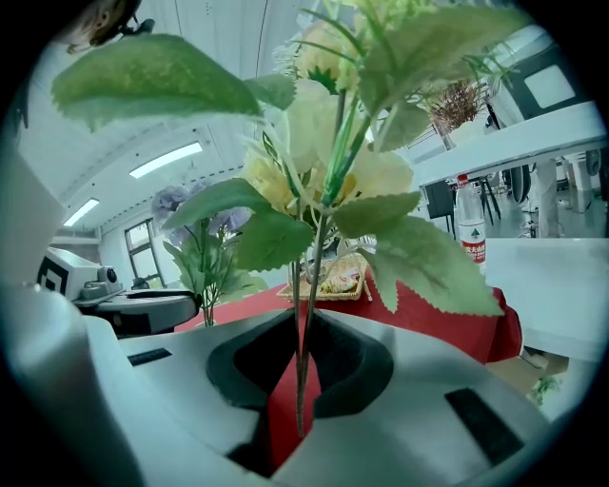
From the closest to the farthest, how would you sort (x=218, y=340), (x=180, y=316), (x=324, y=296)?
1. (x=218, y=340)
2. (x=180, y=316)
3. (x=324, y=296)

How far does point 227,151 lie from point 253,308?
3028mm

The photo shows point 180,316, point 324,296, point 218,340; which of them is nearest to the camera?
point 218,340

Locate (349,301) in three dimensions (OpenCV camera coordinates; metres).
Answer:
(0.110, 0.150, 0.324)

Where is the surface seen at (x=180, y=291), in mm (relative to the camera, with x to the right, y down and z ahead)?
(-151, 63, 137)

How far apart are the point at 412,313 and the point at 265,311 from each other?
383 millimetres

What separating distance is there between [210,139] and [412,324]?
9.846 ft

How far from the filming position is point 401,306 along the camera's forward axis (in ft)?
0.784

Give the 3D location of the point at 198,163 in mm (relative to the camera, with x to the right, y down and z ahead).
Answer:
(-2086, -1518, 2258)

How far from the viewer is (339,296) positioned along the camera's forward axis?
0.939 ft

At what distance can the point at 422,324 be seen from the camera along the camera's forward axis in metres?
0.174

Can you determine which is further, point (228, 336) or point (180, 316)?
point (180, 316)

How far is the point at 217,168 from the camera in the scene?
275.4 cm

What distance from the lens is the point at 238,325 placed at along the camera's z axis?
0.247ft

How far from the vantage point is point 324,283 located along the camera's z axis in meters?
0.342

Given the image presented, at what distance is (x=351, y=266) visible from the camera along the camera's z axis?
418 millimetres

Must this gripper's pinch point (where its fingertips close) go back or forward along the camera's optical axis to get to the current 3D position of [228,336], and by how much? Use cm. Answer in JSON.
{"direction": "back", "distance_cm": 4.4}

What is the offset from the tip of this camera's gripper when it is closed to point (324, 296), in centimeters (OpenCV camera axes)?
(5.1, 7.3, 20.1)

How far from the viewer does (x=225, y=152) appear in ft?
7.724

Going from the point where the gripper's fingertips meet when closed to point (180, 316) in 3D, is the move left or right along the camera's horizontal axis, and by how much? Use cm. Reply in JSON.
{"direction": "left", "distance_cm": 11.5}

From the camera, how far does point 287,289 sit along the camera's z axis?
40.3 centimetres

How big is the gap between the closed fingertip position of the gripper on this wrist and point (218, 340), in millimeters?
61

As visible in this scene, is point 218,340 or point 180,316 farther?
point 180,316

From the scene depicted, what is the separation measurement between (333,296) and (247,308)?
1.078ft

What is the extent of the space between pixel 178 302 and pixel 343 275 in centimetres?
35.4
